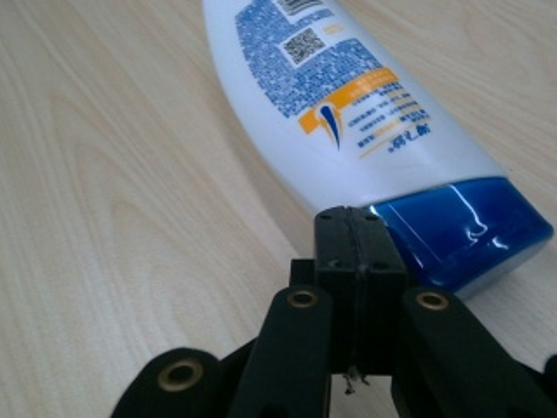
I want the depth gap: how far behind the surface at 54,129 is the surface at 42,23?
The surface at 42,23 sits 1.8 in further back.

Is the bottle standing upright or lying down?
Lying down

Compute the depth of the blue cap @ 460,230 in camera coordinates.
Close to 4.0 in.

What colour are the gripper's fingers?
Black

Does the surface at 326,148 lie beyond 8.9 in of the camera? (Y/N)
N

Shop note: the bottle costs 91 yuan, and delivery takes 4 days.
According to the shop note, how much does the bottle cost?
91 yuan

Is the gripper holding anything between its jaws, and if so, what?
No, nothing

